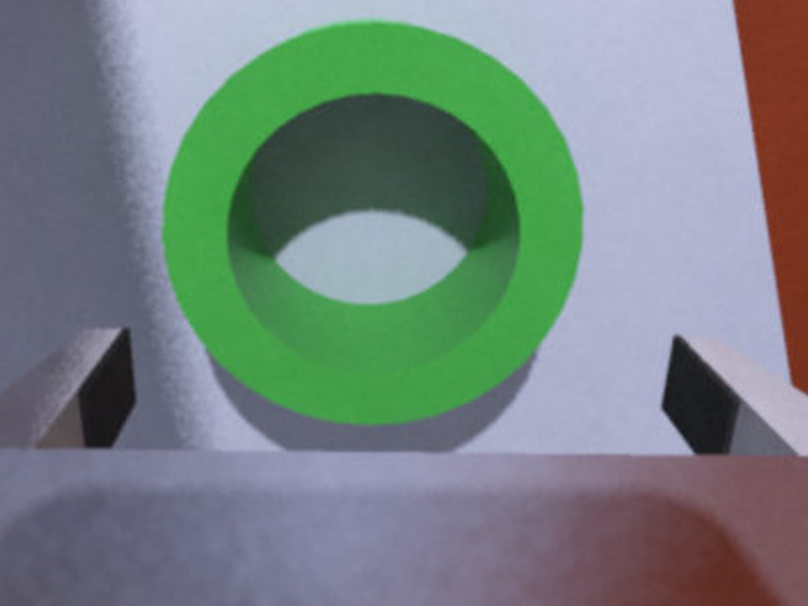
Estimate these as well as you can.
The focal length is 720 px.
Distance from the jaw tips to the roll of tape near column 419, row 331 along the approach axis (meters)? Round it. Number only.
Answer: 0.07
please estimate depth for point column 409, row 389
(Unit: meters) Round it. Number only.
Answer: 0.20
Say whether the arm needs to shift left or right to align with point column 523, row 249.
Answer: right
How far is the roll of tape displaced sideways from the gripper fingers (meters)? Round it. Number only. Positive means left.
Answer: -0.01
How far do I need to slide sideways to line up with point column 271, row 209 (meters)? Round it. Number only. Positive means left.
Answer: 0.04
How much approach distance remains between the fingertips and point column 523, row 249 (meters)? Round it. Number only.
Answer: 0.05
